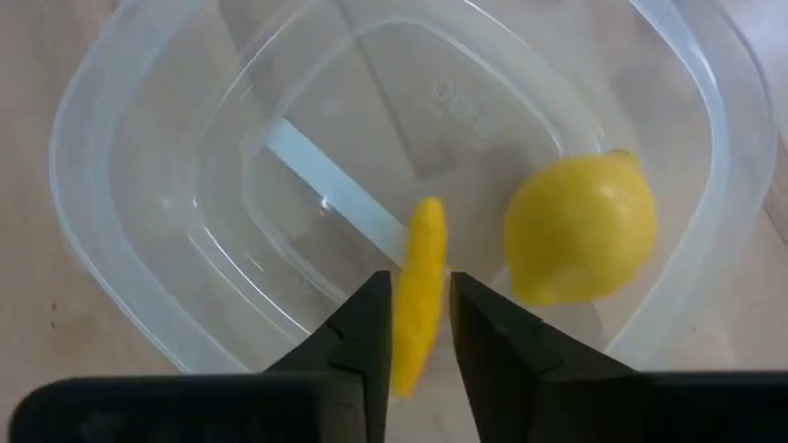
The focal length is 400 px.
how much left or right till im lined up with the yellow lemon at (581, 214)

Right 4.3 cm

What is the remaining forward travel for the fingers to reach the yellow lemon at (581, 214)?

1.1 cm

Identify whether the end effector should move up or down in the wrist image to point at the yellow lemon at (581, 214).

Up

